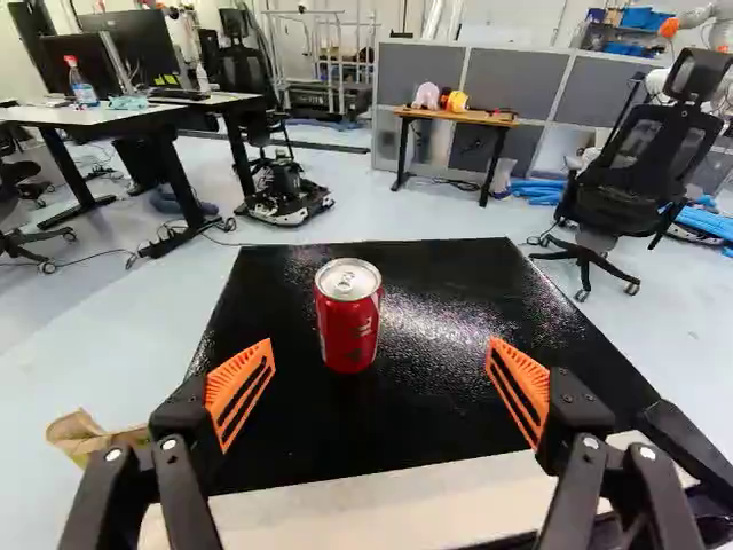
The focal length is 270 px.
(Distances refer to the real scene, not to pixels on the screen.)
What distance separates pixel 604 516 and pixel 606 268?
199.3cm

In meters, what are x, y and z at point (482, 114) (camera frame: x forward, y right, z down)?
(2.380, 0.919, -1.512)

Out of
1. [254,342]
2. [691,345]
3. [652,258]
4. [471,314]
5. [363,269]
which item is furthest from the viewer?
[652,258]

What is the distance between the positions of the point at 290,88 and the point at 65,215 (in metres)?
4.215

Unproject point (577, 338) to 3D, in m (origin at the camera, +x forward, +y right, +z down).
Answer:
(0.325, 0.239, 0.062)

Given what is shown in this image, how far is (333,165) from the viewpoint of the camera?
3.355 metres

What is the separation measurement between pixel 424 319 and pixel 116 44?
2360mm

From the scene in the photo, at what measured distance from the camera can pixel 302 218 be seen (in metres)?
2.089

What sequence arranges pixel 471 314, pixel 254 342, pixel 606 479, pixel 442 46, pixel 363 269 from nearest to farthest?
pixel 606 479, pixel 363 269, pixel 254 342, pixel 471 314, pixel 442 46

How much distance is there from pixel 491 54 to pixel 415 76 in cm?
66.4

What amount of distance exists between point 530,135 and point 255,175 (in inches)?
105.97

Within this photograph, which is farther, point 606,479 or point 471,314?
point 471,314

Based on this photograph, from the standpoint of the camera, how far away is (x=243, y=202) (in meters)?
2.291

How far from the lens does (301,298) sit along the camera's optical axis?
14.02 inches

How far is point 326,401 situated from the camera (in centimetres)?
25.5

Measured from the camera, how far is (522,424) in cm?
13.7

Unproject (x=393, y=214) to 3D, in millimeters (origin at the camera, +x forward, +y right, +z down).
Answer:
(2374, 137, -623)

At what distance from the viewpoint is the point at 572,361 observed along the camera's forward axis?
0.982 ft

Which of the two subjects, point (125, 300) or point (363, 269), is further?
point (125, 300)

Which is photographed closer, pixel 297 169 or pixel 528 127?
pixel 297 169

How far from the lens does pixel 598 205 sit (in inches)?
58.88

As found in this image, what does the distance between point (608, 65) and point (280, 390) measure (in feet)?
11.225

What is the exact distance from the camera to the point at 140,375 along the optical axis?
3.629ft
